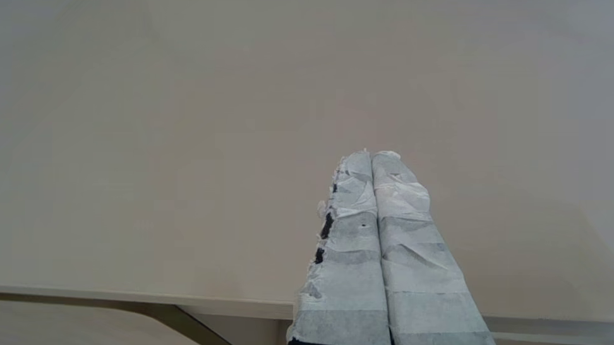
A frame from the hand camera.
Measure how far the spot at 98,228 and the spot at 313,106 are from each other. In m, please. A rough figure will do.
0.16 m.

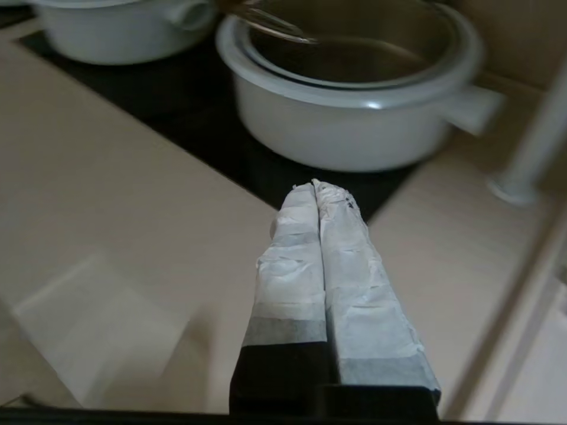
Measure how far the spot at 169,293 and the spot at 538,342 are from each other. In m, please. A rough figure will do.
0.32 m.

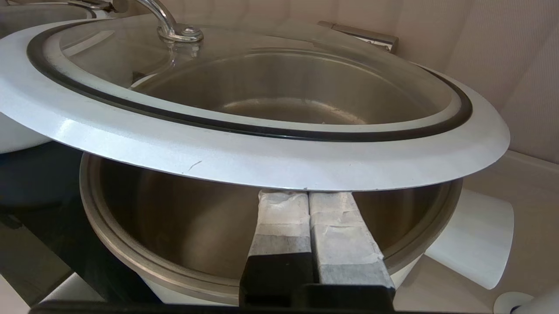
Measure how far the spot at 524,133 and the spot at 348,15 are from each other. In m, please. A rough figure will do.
0.26 m.

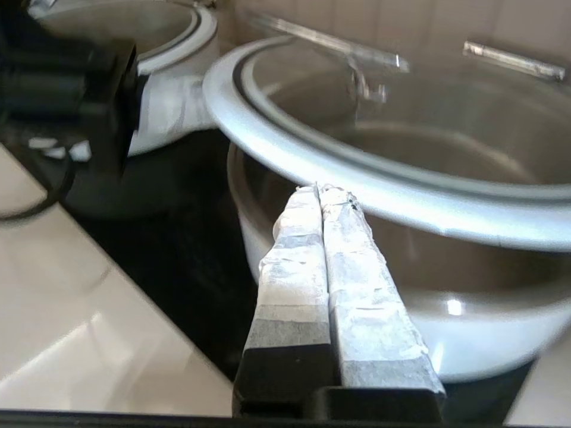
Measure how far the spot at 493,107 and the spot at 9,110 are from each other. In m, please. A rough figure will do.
0.40 m.

